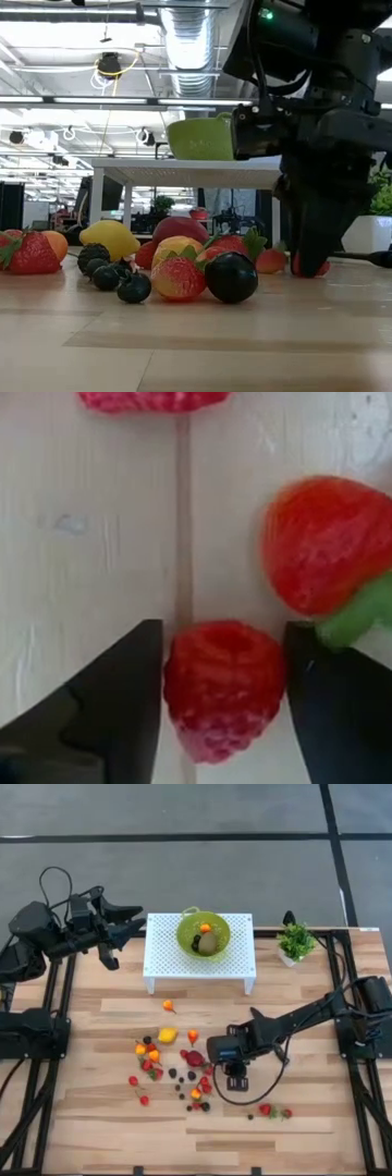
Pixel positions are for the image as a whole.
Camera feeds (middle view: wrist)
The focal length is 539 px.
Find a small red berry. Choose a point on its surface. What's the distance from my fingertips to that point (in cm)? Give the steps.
Where the fingertips would meet: pixel (226, 641), depth ≈ 10.9 cm
Small red berry: pixel (222, 684), depth ≈ 9.6 cm
Ahead = object depth - fingertip depth = 9.6 - 10.9 = -1.3 cm
Right of the fingertips ≈ -0.2 cm
Down from the fingertips ≈ 0.5 cm
Total distance = √(ahead² + right² + down²) = √((-1.3)² + (-0.2)² + 0.5²) = 1.4 cm
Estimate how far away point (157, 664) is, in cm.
9.0
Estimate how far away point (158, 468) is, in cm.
10.8
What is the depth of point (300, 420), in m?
0.10
